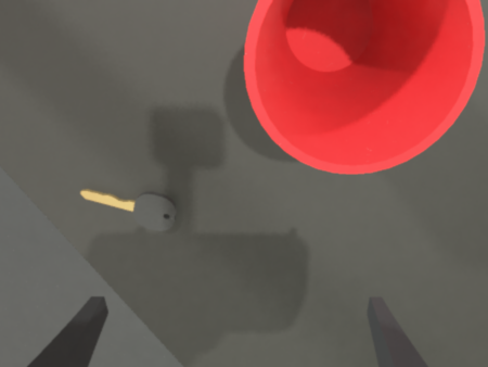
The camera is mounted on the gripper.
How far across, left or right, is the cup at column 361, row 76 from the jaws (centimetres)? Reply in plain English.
The left-right offset of the cup at column 361, row 76 with respect to the end effector is 5.3 centimetres to the right.

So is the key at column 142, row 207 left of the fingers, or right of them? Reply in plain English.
For alignment with the key at column 142, row 207, the direction of travel is left.

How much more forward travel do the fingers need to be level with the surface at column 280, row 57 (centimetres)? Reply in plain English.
The forward offset of the surface at column 280, row 57 from the gripper's fingertips along the approach axis is 8.4 centimetres.

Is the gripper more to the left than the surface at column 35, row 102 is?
nope

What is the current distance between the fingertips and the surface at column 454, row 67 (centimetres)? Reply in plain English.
Straight-line range from the fingertips to the surface at column 454, row 67: 10.0 centimetres.

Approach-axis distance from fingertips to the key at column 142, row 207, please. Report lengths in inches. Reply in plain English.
Looking down the gripper's axis, the fingertips are behind the key at column 142, row 207 by 4.6 inches.

